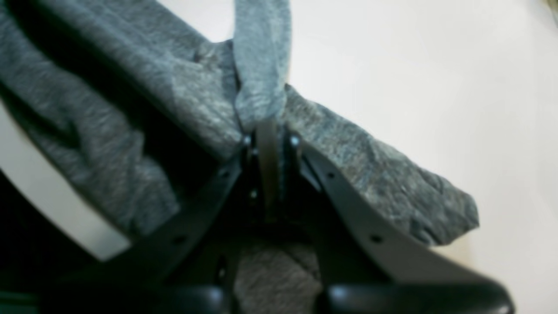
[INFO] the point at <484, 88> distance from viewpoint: 0.264 m
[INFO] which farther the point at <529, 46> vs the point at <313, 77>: the point at <529, 46>
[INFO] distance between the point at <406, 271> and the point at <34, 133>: 0.224 m
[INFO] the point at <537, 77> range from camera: 0.288 m
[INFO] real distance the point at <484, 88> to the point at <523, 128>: 0.056 m
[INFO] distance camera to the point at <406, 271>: 0.047 m
